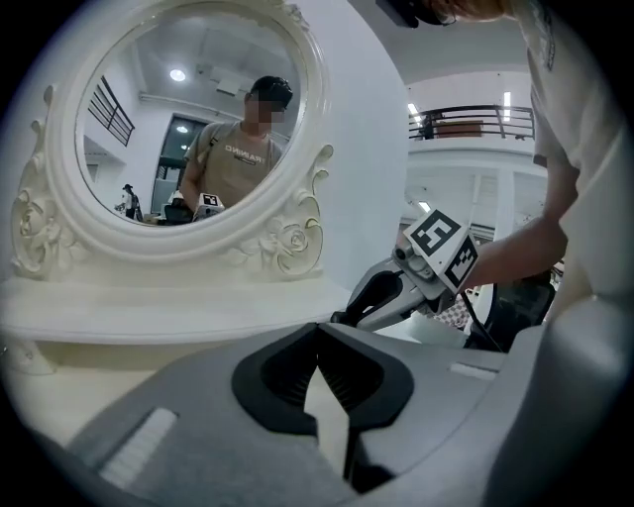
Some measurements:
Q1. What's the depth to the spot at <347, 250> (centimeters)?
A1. 48.3 centimeters

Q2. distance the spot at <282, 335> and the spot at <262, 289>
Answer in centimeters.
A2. 20.5 centimeters

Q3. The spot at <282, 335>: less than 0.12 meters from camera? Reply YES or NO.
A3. YES

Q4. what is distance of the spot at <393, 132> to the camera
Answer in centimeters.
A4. 54.8 centimeters

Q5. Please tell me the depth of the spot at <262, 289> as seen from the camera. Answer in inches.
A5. 10.6 inches

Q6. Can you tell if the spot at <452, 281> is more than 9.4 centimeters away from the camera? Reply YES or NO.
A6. YES

